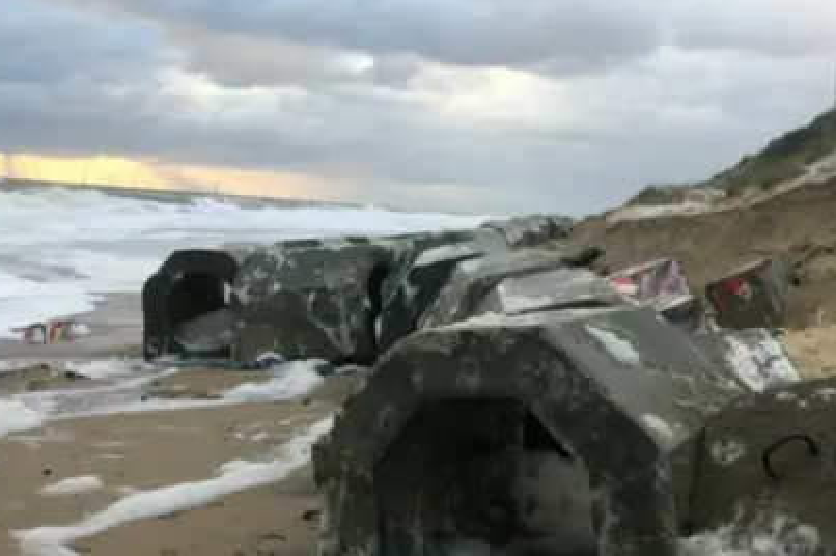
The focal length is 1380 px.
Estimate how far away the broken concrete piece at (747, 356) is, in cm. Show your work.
Endpoints: (693, 334), (800, 379)
Physical size ≈ 36.8 cm
Apparent size = √((800 - 693)² + (379 - 334)²) = 116 px
Depth = focal length × physical size / apparent size = 1380 × 36.8 / 116 = 437.8 cm
